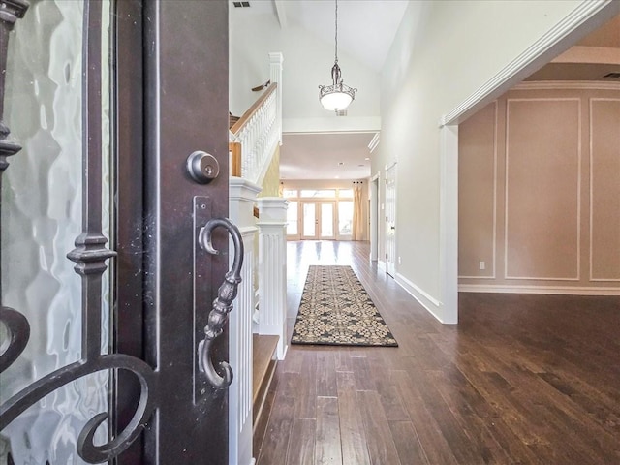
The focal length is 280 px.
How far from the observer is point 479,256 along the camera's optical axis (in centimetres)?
427

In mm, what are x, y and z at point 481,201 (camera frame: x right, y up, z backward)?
(2561, 469, -4234)

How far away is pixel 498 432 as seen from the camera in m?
1.47

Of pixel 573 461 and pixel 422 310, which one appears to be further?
pixel 422 310

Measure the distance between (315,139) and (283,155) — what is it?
180 cm

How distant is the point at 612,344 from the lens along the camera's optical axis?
249 centimetres

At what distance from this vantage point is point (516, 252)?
4.21 metres

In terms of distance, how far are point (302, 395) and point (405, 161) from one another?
3684 millimetres

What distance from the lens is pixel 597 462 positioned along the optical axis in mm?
1307

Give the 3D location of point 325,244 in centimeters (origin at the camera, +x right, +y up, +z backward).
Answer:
(62, -50, -1182)

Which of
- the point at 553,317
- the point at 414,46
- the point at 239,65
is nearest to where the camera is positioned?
the point at 553,317

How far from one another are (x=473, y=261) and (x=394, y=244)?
124cm

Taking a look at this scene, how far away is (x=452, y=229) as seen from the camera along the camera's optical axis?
116 inches

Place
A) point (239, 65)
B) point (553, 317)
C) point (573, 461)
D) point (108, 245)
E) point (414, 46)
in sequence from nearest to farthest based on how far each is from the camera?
point (108, 245) < point (573, 461) < point (553, 317) < point (414, 46) < point (239, 65)

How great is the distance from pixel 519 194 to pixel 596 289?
5.64 feet

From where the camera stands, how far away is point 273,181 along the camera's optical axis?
4500 mm

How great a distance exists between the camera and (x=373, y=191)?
7.80m

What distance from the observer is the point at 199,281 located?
42 cm

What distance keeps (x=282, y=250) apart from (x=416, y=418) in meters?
1.35

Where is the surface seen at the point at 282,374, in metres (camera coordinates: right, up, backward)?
(-0.19, -1.00, -2.01)

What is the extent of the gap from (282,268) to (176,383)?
1.80m

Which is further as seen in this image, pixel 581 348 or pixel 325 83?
pixel 325 83
